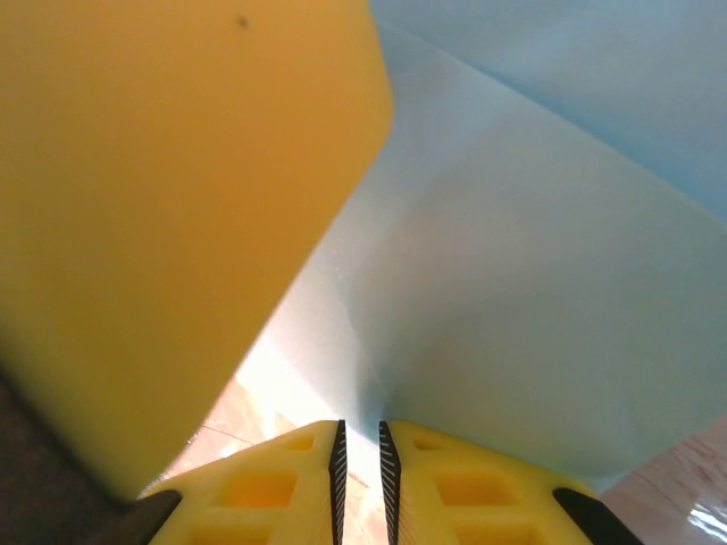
I'd like the distance from the camera to the spot at pixel (269, 335). Give it in mm. Answer in a sentence.
The camera is separated from the spot at pixel (269, 335) by 104 mm.

quick q: the spot at pixel (651, 480) farther from cam than the spot at pixel (278, 428)?
no

How much larger is the depth of the spot at pixel (420, 407) than that of the spot at pixel (548, 329) (mm)? Answer in a sentence.
The depth gap between the spot at pixel (548, 329) and the farther spot at pixel (420, 407) is 23 mm.

Distance from the spot at pixel (548, 329) to the spot at pixel (269, 335) (mm)? Answer in a sentence.
The vector from the spot at pixel (269, 335) to the spot at pixel (548, 329) has a length of 64 mm.

If you stretched a string from the spot at pixel (328, 266) straight to the spot at pixel (278, 428), how long would it be (mm)? Answer in a sentence.
The 3D distance between the spot at pixel (328, 266) and the spot at pixel (278, 428) comes to 60 mm.

What's the distance from my viewpoint to the spot at pixel (284, 495) (mm)? Answer in a sentence.
The image puts the spot at pixel (284, 495) at a depth of 69 mm.

how about the spot at pixel (328, 266), is it farther than 50 mm from the camera
yes

